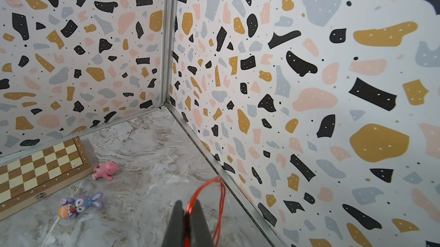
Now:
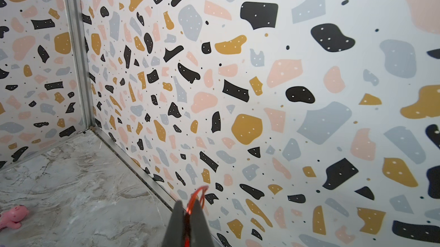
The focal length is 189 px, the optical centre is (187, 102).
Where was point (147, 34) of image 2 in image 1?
[252, 15]
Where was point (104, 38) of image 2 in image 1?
[197, 18]
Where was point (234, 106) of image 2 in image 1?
[364, 113]
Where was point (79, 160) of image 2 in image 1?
[156, 133]
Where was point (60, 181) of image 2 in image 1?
[141, 149]
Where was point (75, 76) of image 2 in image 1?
[161, 54]
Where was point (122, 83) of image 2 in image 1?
[207, 66]
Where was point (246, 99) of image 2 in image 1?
[389, 107]
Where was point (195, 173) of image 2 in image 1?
[279, 176]
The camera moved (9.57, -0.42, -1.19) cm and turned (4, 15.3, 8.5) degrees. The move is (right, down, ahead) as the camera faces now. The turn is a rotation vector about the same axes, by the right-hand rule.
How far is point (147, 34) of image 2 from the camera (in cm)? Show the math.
Same point in image 1: (252, 15)
Lens distortion: small, but non-square pixels can throw off triangulation
Depth by eye ≈ 44.0 cm
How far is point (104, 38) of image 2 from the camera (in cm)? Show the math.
Same point in image 1: (197, 18)
Lens distortion: small, but non-square pixels can throw off triangulation
Depth by eye ≈ 54.8 cm
